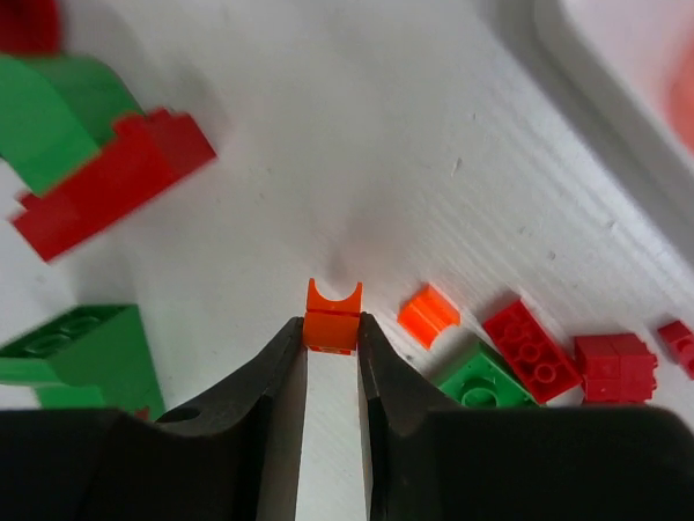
Query: I want to know how far the small orange brick seen at column 332, row 314 is from the camera. In cm, please.
Result: 14 cm.
Query: how far away is the spot at column 644, row 366 from the camera in this shot
In cm, please.
Result: 14 cm.
Query: What distance separates the spot at column 684, row 38 from the camera? In cm, please.
Result: 12 cm.
Query: So which is further, the spot at column 285, row 411 or the spot at column 652, row 53?
Result: The spot at column 652, row 53.
Query: Which is nearer to us in this shot, the spot at column 684, row 290 or the spot at column 6, row 212?
Result: The spot at column 684, row 290.
Query: Find the depth of the spot at column 157, row 345. In cm, please.
Result: 20 cm.
Query: How long would a straight line from the small orange brick seen at column 332, row 314 to the spot at column 157, row 345 be? In cm, please.
Result: 10 cm.
